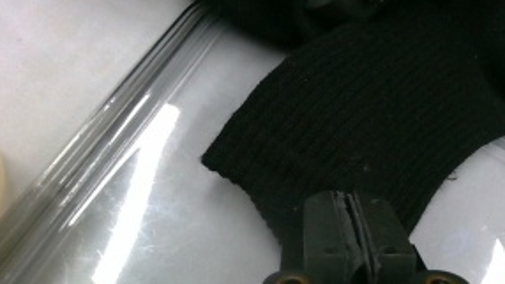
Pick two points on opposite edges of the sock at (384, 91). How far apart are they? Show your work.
Physical span ≈ 5.9 cm
Edges: (332, 30), (451, 170)
Span in the image = √((451 - 332)² + (170 - 30)²) = 184 px
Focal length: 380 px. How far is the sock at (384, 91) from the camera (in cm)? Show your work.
Depth = focal length · physical span / span in the image = 380 · 5.9 / 184 = 12.2 cm
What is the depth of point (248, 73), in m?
0.147
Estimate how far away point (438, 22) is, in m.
0.139
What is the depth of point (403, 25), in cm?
13.0
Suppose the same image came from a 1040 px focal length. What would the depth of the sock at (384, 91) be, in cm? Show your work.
Depth = focal length · physical span / span in the image = 1040 · 5.9 / 184 = 33.3 cm
